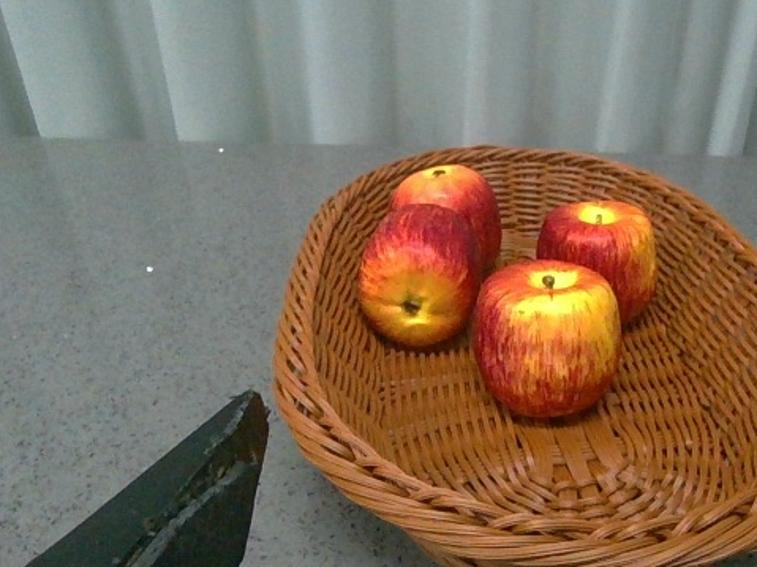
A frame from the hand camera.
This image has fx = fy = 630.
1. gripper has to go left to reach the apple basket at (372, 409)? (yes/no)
Yes
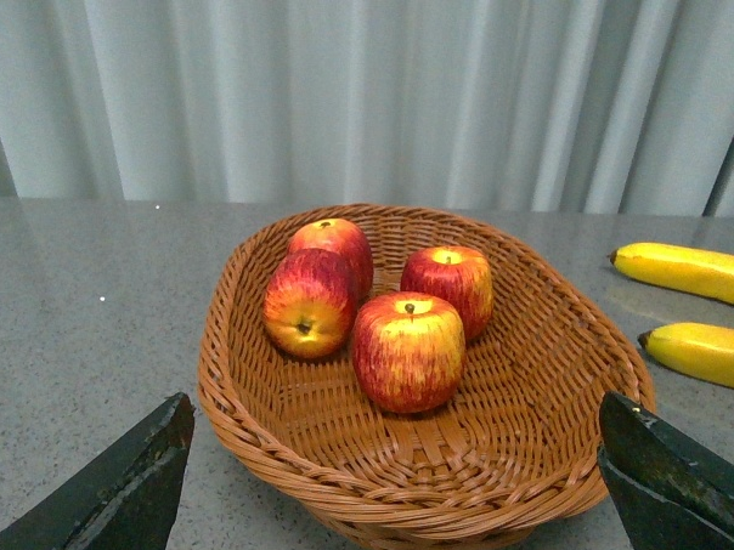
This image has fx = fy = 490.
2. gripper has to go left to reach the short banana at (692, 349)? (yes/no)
No
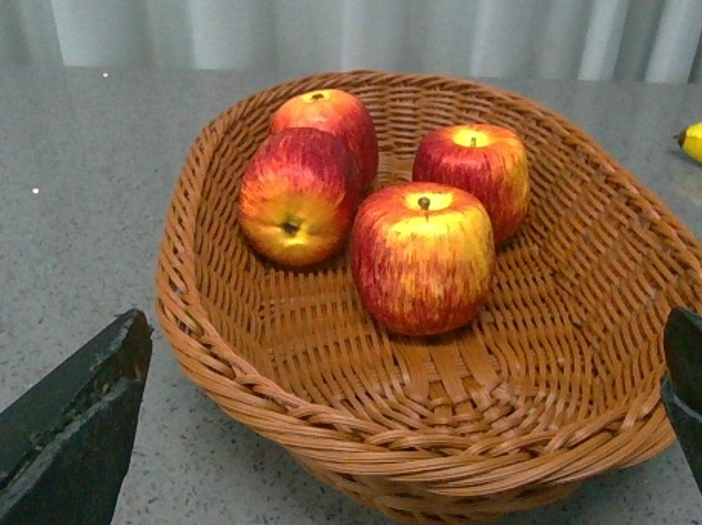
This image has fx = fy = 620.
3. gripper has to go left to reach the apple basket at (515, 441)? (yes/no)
No
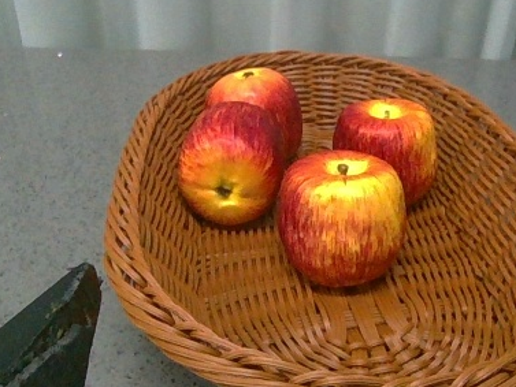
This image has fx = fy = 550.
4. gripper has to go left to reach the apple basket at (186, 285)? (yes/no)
Yes
